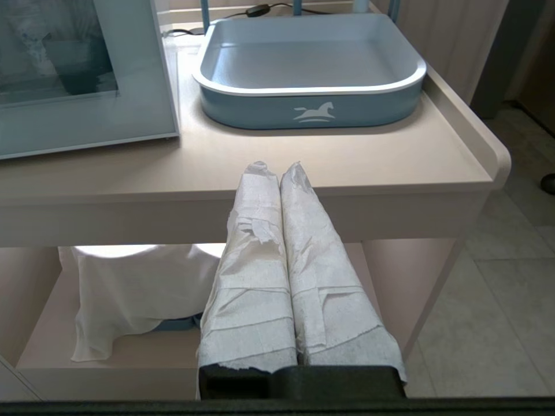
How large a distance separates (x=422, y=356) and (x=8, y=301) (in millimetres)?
1154

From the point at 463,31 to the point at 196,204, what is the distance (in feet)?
3.02

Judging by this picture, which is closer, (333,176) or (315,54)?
(333,176)

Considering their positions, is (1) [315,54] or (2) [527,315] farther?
(2) [527,315]

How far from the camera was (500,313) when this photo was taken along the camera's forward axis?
4.395ft

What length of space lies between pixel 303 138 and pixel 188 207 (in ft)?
0.60

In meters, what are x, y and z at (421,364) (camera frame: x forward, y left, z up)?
(1.197, -0.440, -0.484)

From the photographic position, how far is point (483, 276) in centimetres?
143.6

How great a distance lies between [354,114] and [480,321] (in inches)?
43.30

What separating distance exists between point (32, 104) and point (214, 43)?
14.33 inches

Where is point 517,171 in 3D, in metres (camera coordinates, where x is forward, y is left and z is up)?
(1.851, -1.117, 0.172)

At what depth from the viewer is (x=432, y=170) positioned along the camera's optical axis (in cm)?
46.2

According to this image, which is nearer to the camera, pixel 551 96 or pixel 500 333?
pixel 500 333

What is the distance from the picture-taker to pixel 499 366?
121.2 centimetres

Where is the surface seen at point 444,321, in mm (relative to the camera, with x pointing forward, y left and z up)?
(1304, -556, -381)

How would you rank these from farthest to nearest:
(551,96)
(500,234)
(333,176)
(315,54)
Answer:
(551,96), (500,234), (315,54), (333,176)

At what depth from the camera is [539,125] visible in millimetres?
2136

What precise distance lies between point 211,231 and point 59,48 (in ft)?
0.91

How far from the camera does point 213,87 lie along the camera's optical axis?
506 mm

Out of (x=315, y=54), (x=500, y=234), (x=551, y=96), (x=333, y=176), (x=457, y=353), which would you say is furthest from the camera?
(x=551, y=96)

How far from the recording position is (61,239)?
19.08 inches

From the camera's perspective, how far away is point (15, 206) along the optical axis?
0.44 m

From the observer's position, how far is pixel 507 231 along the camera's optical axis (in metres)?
1.59
